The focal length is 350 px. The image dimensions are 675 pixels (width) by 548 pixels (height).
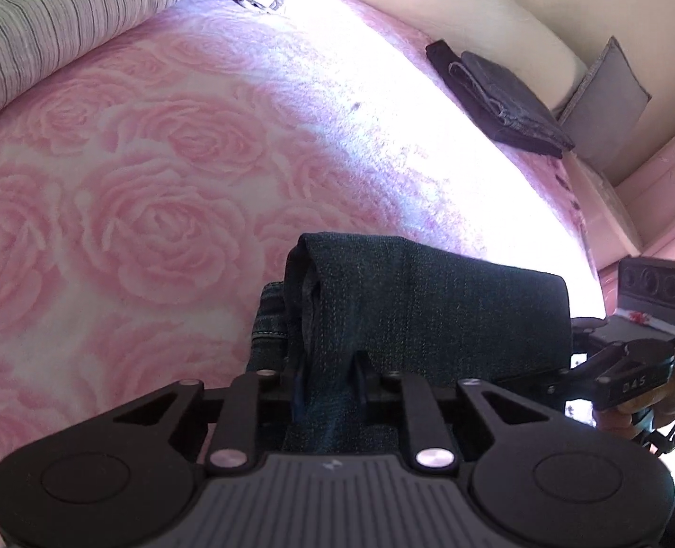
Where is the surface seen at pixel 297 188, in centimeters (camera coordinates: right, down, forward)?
(-3.5, -7.6, 30.3)

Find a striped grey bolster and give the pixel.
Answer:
(31,31)

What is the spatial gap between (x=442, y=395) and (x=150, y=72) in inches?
15.52

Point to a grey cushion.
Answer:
(604, 93)

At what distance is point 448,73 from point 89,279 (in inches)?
29.34

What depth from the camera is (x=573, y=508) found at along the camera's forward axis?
0.04m

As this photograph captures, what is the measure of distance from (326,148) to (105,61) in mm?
276

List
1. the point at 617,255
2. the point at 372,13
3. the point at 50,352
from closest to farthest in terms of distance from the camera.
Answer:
the point at 50,352, the point at 372,13, the point at 617,255

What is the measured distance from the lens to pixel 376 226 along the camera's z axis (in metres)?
0.32

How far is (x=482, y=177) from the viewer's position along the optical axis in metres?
0.48

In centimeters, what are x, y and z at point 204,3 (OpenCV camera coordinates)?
(-21.3, -43.9, 41.1)

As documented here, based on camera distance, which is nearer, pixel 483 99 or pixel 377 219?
pixel 377 219

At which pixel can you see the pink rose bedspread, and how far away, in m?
[126,183], 0.228 m

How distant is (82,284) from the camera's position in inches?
7.16

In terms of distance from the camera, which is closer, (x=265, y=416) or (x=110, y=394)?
(x=265, y=416)

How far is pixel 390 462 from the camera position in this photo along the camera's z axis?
61 millimetres

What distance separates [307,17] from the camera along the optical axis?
0.52 m

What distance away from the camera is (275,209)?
280 millimetres

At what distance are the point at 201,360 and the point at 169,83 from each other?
0.28m

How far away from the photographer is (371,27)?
0.63 meters
